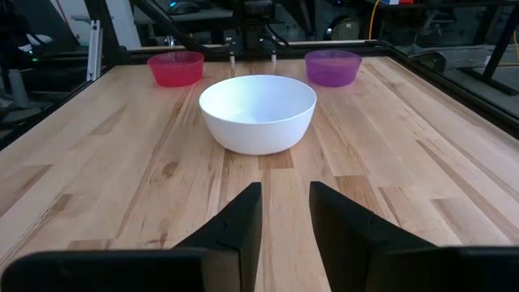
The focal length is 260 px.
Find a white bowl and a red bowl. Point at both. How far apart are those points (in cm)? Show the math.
White bowl: at (258, 106), depth ≈ 43.0 cm
Red bowl: at (179, 76), depth ≈ 54.4 cm
Offset in the image plane ≈ 18.4 cm
Depth offset = 54.4 - 43.0 = 11.4 cm
Distance = √(offset in the image plane² + depth offset²) = √(18.4² + 11.4²) = 21.6 cm
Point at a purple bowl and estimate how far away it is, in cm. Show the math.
Location: (332, 64)
Edges: (306, 68), (358, 68)
Span in the image = 358 - 306 = 52 px
Actual span ≈ 10.5 cm
Depth = focal length × actual span / span in the image = 260 × 10.5 / 52 = 52.5 cm
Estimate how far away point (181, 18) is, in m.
0.953
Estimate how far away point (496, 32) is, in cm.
350.2
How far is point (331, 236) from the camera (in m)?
0.081
